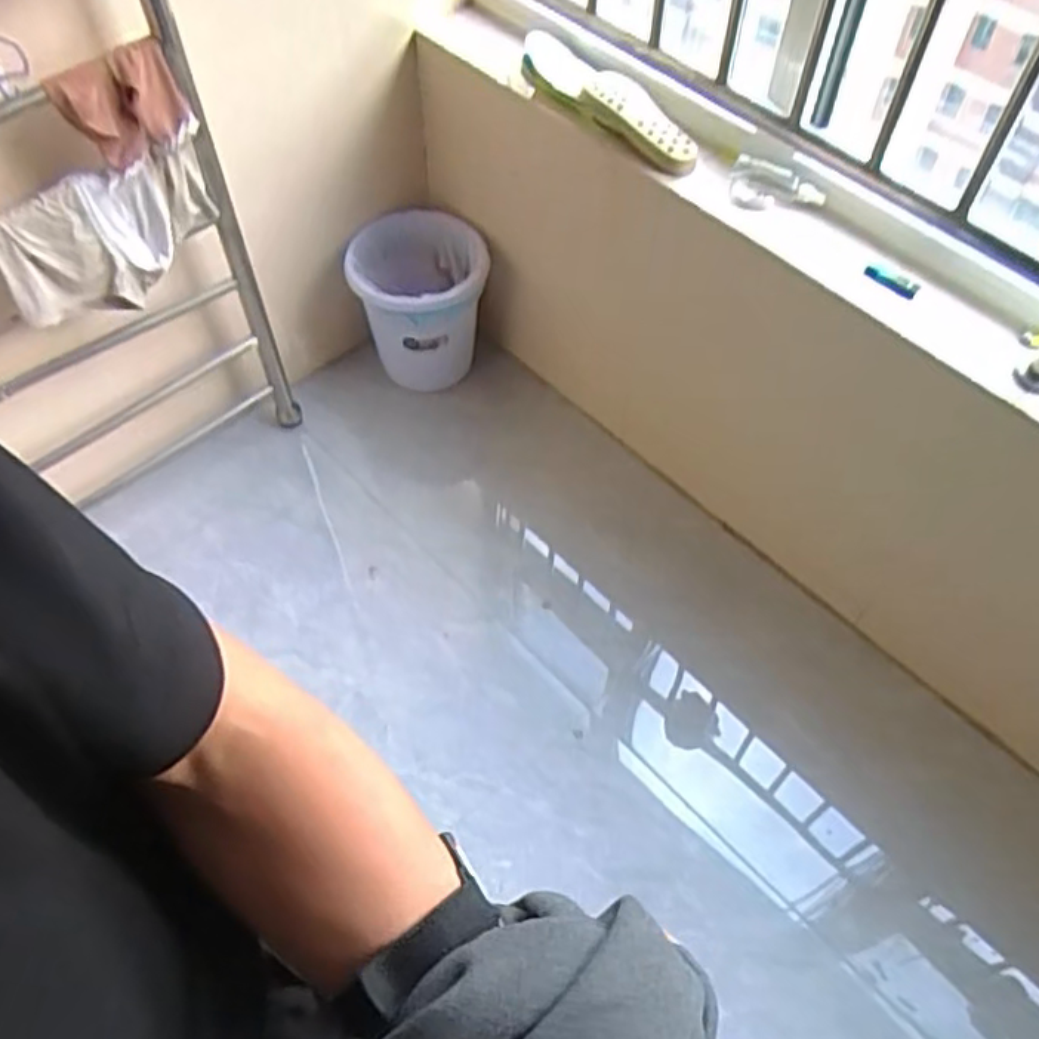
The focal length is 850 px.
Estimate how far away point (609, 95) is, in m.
1.336
